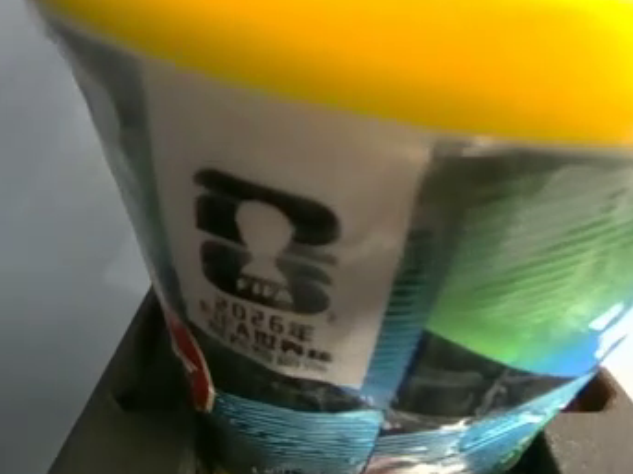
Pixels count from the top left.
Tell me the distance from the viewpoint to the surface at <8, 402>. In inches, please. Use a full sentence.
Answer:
From the viewpoint of this photo, the surface at <8, 402> is 8.8 inches away.
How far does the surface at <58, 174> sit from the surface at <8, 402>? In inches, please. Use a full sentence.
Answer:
The distance from the surface at <8, 402> to the surface at <58, 174> is 4.6 inches.
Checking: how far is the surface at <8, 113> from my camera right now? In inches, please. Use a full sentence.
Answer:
Along the camera's viewing axis, the surface at <8, 113> is 12.4 inches out.
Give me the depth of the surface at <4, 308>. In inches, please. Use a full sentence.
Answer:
The range from the camera to the surface at <4, 308> is 9.7 inches.
